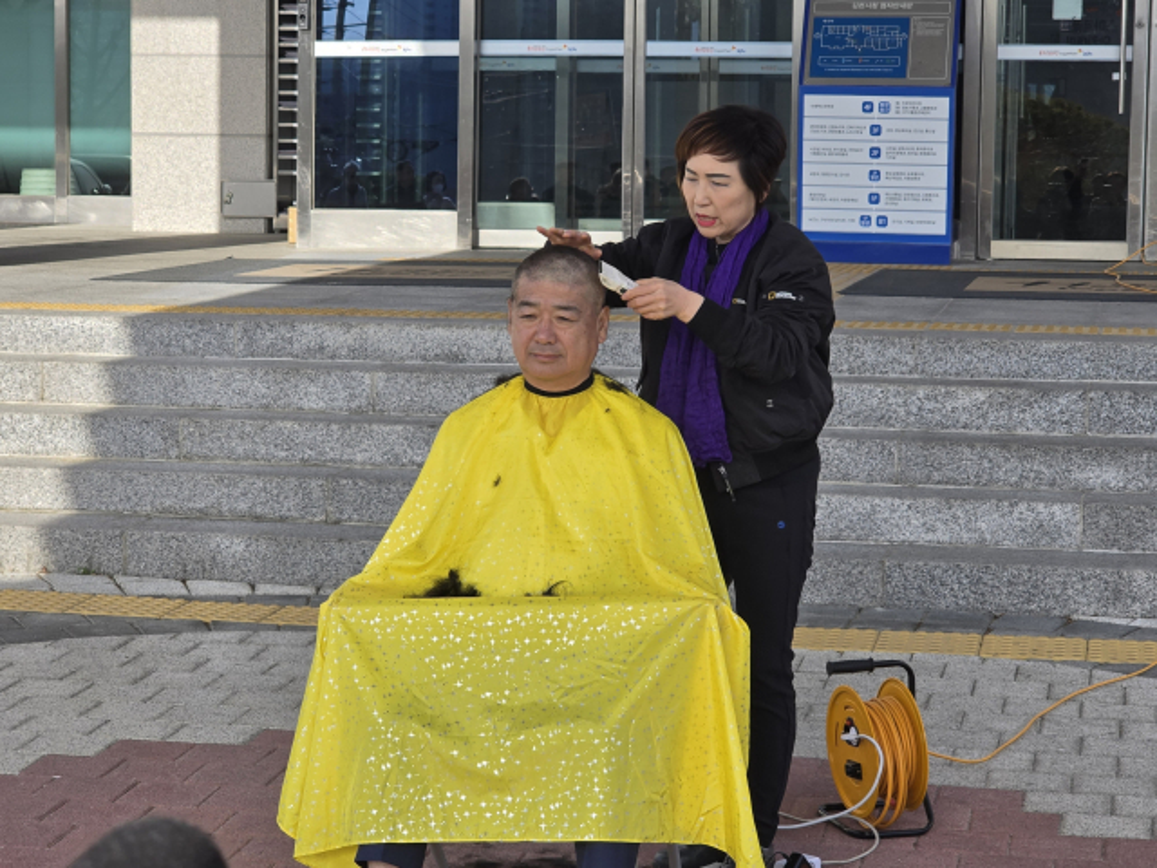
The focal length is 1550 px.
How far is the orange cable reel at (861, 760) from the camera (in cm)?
352.9
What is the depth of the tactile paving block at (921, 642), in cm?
495.3
